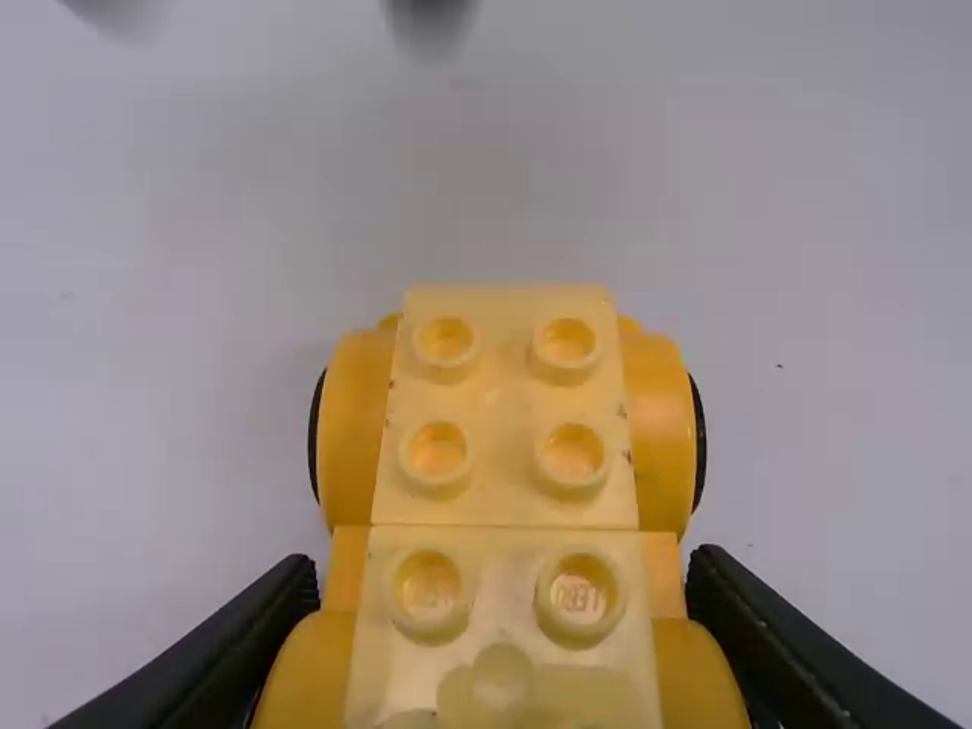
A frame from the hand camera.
If we only count the gripper's forward direction, how far is the curved yellow block at pixel <656, 378> from the fingertips?
Answer: Estimated 0.011 metres.
Check whether the end effector's approach axis comes within 0.016 metres of the curved yellow block at pixel <656, 378>. Return a boolean.
Answer: False
